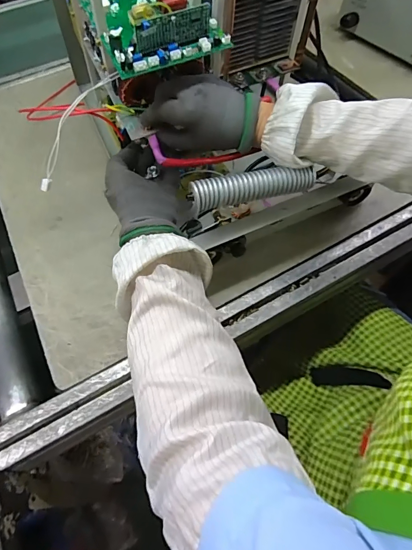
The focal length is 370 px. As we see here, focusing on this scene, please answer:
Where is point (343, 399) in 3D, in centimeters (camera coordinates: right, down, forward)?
(17.2, 14.9, 54.3)

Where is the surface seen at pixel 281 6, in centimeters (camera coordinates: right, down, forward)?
(9.9, -35.4, 43.5)

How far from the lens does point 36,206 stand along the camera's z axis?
1.725ft

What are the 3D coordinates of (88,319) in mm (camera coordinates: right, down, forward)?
(-149, 47, 464)

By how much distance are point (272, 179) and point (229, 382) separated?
0.21 metres

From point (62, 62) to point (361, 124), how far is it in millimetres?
628

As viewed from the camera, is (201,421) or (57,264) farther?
(57,264)

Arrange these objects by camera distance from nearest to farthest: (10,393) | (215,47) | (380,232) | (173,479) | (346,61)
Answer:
(173,479)
(215,47)
(10,393)
(380,232)
(346,61)

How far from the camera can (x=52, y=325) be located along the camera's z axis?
45.8cm

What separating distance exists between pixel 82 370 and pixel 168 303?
0.17 metres

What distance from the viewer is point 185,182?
51.0 centimetres

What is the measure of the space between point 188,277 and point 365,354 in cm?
35.1

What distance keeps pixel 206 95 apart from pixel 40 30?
647 millimetres

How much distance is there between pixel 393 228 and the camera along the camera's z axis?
0.53 meters

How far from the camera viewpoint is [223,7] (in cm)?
39.8

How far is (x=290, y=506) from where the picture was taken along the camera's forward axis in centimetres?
22.3

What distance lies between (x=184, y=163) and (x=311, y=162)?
144 millimetres

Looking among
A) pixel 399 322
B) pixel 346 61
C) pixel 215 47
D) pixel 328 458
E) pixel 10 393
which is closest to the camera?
pixel 215 47

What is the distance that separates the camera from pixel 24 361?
46.2 centimetres

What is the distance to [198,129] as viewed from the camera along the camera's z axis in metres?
0.38

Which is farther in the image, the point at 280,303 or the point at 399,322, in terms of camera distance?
the point at 399,322

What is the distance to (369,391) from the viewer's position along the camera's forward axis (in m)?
0.54

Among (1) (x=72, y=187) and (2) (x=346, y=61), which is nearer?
(1) (x=72, y=187)
